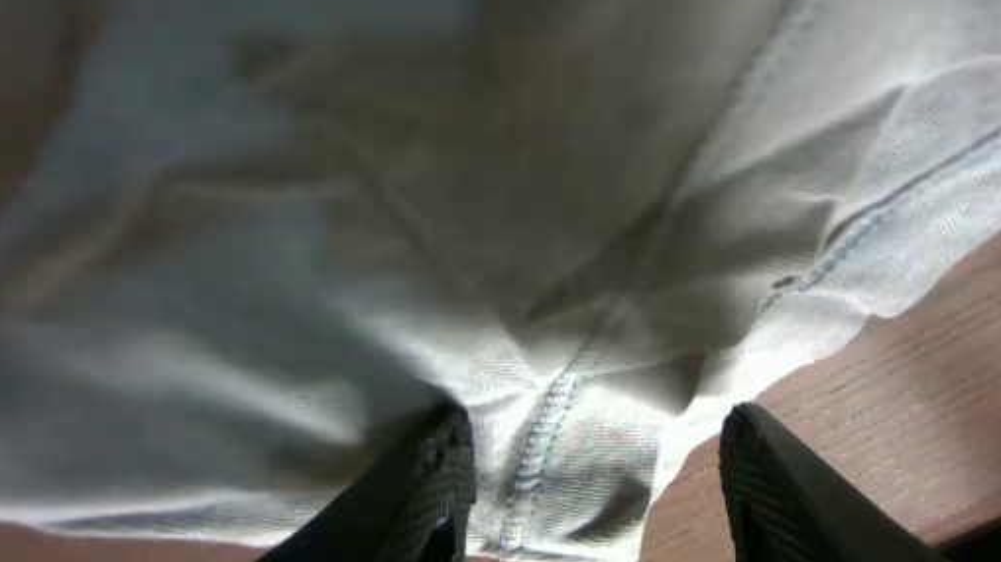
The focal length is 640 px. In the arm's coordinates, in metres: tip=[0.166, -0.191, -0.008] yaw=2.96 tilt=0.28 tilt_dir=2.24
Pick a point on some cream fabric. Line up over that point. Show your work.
Cream fabric: pixel (459, 152)
Where the gripper would land: (589, 422)
Offset right in the image ≈ -0.014 m
Offset up in the image ≈ 0.048 m
Image right, in the arm's axes = (cos(yaw), sin(yaw)) = (cos(2.96), sin(2.96)) = (-0.984, 0.181)
Image up, in the arm's axes = (-sin(yaw), cos(yaw)) = (-0.181, -0.984)
Move = offset right × image right + offset up × image up = -0.014 × (-0.984, 0.181) + 0.048 × (-0.181, -0.984) = (0.005, -0.050) m
Goal = tip + move = (0.166, -0.191) + (0.005, -0.050) = (0.171, -0.241) m
Distance to move = √(0.005² + (-0.050)²) = 0.050 m
Lined up to begin with (within 0.02 m)? 0.050 ≥ 0.02, so no
